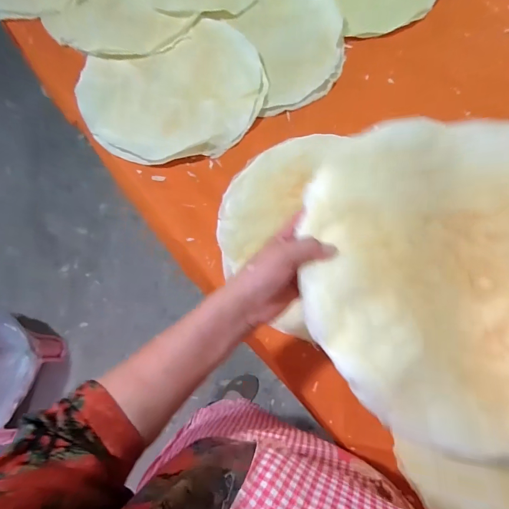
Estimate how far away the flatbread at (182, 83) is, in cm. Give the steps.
Edges: (86, 127), (264, 71)
Real span ≈ 36.2 cm
Apparent span = √((264 − 86)² + (127 − 71)²) = 187 px
Focal length ≈ 340 px
Depth = focal length × real span / apparent span = 340 × 36.2 / 187 = 65.8 cm
